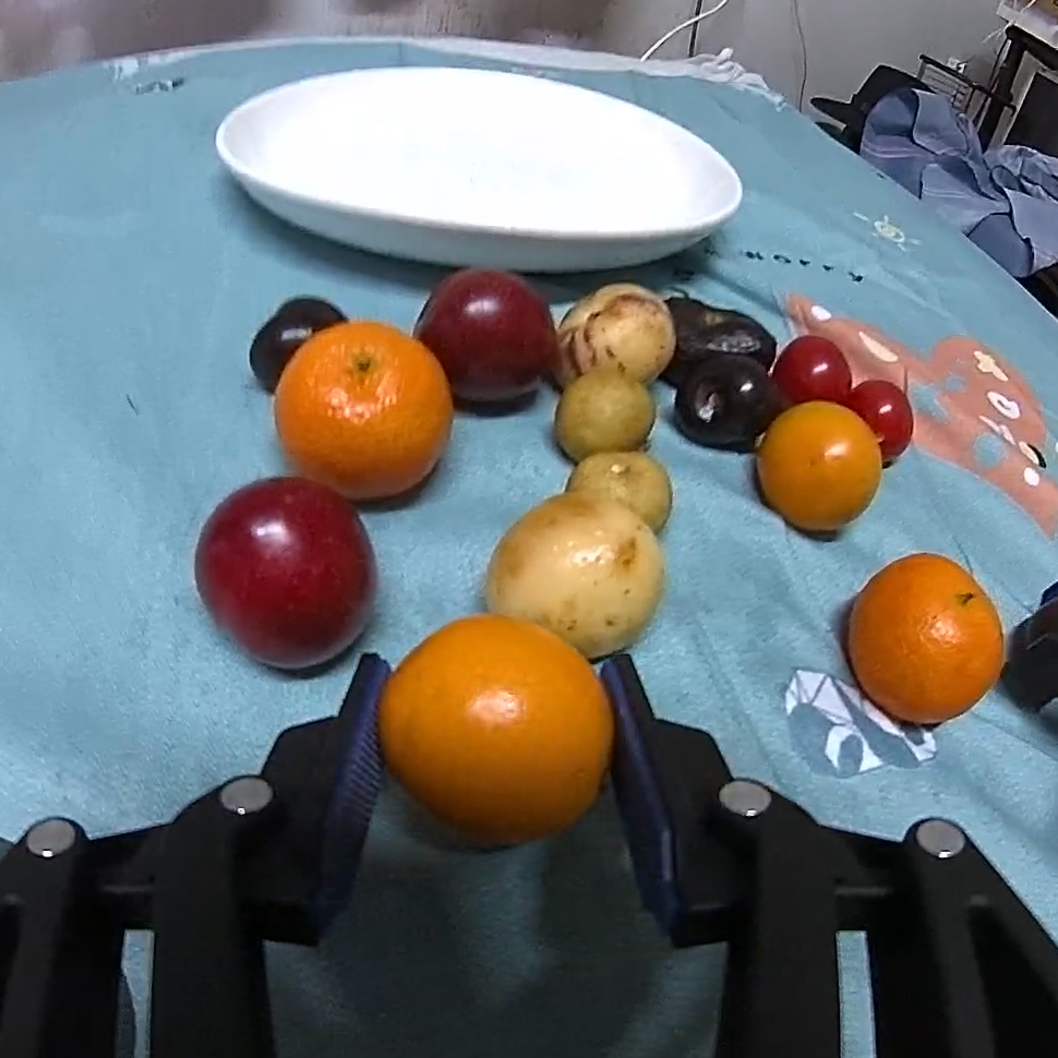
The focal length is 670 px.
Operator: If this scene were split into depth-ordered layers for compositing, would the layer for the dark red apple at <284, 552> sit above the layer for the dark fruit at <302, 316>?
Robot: yes
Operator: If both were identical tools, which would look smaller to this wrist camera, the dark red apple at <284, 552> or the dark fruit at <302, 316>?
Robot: the dark fruit
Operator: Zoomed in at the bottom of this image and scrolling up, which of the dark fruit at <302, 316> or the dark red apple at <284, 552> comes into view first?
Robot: the dark red apple
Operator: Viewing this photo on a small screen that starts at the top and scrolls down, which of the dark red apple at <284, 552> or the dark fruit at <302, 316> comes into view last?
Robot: the dark red apple
